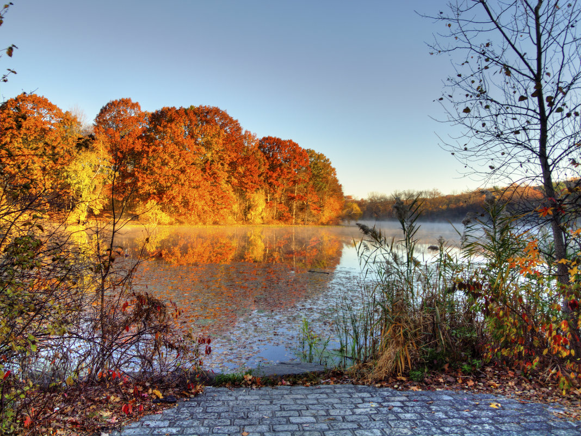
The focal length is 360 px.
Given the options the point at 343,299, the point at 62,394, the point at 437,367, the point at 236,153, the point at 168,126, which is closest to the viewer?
the point at 62,394

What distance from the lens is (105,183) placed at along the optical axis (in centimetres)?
2267

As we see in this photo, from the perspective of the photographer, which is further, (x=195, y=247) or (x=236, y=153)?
(x=236, y=153)

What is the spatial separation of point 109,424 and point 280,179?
123 feet

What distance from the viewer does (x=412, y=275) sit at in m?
4.82

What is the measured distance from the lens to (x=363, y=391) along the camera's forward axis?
12.8 feet

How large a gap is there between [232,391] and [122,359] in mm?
1610

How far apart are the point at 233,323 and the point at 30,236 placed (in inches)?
179

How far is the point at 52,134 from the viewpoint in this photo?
20.9 m

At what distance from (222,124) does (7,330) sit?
109 ft

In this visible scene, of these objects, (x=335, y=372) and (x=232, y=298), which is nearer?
(x=335, y=372)

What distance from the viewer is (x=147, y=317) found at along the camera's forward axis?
4043mm

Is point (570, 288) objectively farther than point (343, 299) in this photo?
No

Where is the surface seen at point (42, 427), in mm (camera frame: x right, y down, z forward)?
(-1959, 1652, 2814)

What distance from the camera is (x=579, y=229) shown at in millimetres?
3273

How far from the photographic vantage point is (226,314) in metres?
7.23

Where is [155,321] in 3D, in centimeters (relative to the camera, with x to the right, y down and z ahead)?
(-188, 145, 498)

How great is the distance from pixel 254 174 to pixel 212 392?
32484mm

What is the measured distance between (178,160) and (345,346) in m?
25.8

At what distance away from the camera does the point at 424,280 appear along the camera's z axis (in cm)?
500

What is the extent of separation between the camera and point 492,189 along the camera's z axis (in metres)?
4.71

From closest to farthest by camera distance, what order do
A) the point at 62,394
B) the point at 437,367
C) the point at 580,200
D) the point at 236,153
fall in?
the point at 62,394
the point at 580,200
the point at 437,367
the point at 236,153

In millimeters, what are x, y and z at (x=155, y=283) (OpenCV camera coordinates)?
(-3771, 1821, 9953)
